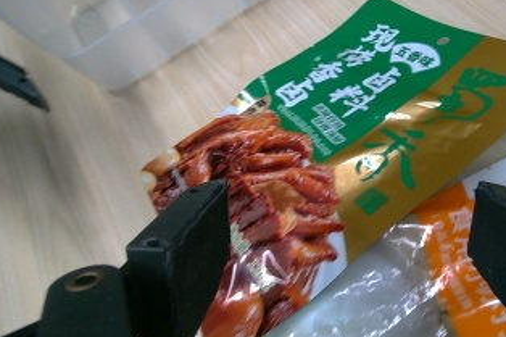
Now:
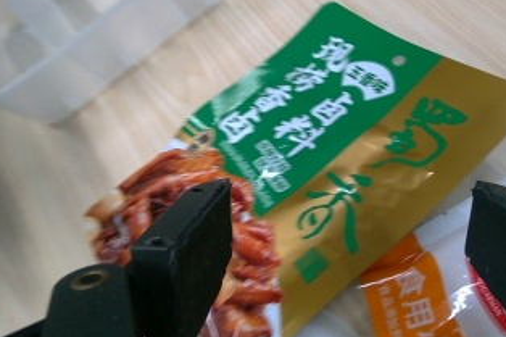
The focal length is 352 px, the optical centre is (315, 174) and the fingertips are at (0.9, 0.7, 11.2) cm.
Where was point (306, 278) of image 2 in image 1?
[367, 211]
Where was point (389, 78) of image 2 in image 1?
[435, 54]
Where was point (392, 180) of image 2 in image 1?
[443, 132]
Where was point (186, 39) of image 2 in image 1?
[241, 24]
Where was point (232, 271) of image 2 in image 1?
[294, 208]
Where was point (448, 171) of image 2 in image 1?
[496, 122]
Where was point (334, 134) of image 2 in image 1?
[385, 99]
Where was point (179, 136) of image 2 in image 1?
[234, 103]
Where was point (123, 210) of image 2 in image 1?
[180, 164]
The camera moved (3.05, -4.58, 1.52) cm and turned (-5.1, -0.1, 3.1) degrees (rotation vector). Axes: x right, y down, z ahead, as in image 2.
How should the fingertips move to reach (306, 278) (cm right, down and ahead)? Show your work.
Same point in image 1: (367, 211)
Lens distortion: small
Corrected for the turn = (367, 211) rotated by (5.1, 0.1, -3.1) degrees = (368, 177)
Parallax in y = 177 - 278 = -101 px
Pixels from centre = 177 - 174 = 3 px
Depth = (focal length * move down - pixels from centre * move ahead) / parallax = (352 * (-4.58) - 3 * 1.52) / (-101) = (-1612.16 - 4.56) / (-101) = -1616.72 / (-101) = 16.0 cm
Right of the camera = (x - centre x) * depth / focal length = (306 - 315) * 16.0 / 352 = -0.4 cm
Down from the camera = (y - centre y) * depth / focal length = (278 - 174) * 16.0 / 352 = 4.7 cm
Offset = (right, down, depth) - fingertips = (-0.4, 4.7, 16.0) - (0.9, 0.7, 11.2) = (-1.3, 4.0, 4.8) cm
Would the fingertips close on that exact spot? no
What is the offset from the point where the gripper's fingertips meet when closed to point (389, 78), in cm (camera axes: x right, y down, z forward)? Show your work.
Same point in image 1: (435, 54)
Lens distortion: small
Corrected for the turn = (435, 54) rotated by (5.1, 0.1, -3.1) degrees = (432, 11)
Parallax in y = 11 - 78 = -67 px
Pixels from centre = 11 - 174 = -163 px
Depth = (focal length * move down - pixels from centre * move ahead) / parallax = (352 * (-4.58) - (-163) * 1.52) / (-67) = (-1612.16 - (-247.76)) / (-67) = -1364.4 / (-67) = 20.4 cm
Right of the camera = (x - centre x) * depth / focal length = (389 - 315) * 20.4 / 352 = 4.3 cm
Down from the camera = (y - centre y) * depth / focal length = (78 - 174) * 20.4 / 352 = -5.6 cm
Offset = (right, down, depth) - fingertips = (4.3, -5.6, 20.4) - (0.9, 0.7, 11.2) = (3.4, -6.3, 9.2) cm
Would the fingertips close on that exact spot? no
